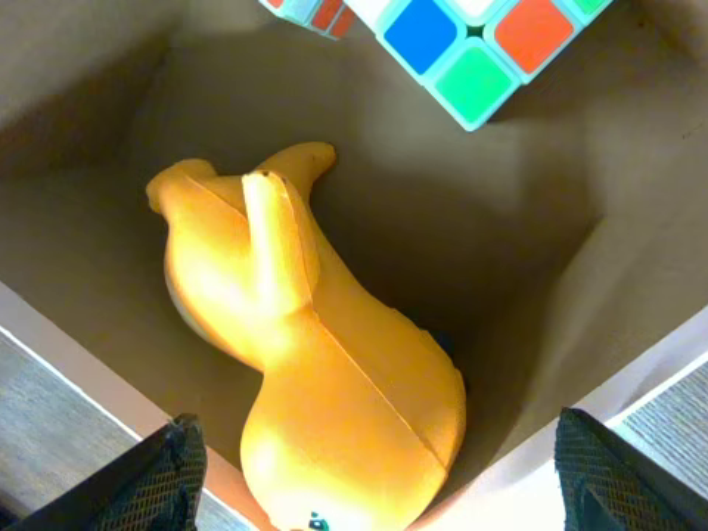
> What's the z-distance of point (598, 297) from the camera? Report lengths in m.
Estimated at 0.142 meters.
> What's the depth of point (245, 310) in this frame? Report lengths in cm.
The depth is 14.6 centimeters.
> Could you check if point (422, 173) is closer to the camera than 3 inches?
nope
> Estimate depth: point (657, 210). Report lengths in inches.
Estimated at 5.9 inches.
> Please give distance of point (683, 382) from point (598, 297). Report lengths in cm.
Somewhere around 9.9 centimeters.
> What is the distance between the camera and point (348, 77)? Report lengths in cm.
Its depth is about 19.2 centimeters.
